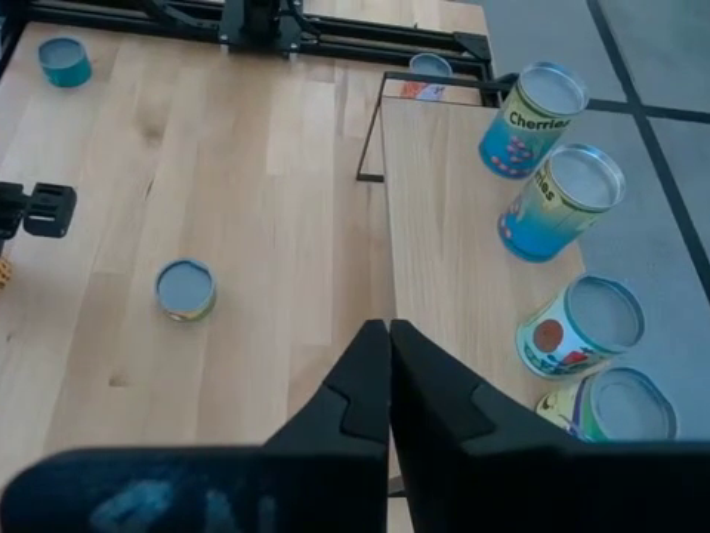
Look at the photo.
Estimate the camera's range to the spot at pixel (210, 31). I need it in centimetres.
Approx. 73.2 centimetres
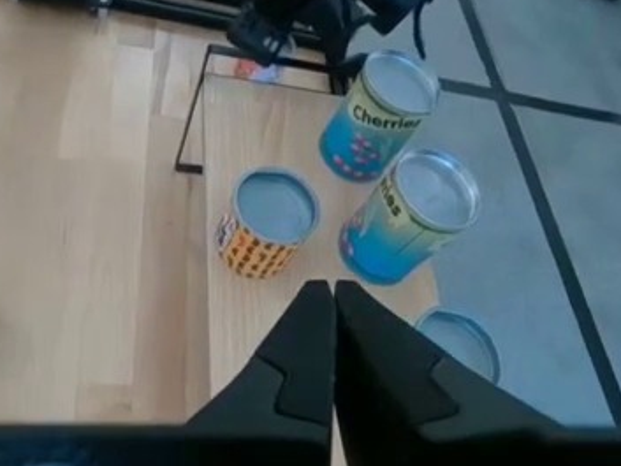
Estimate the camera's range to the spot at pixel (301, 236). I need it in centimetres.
Approx. 40.2 centimetres
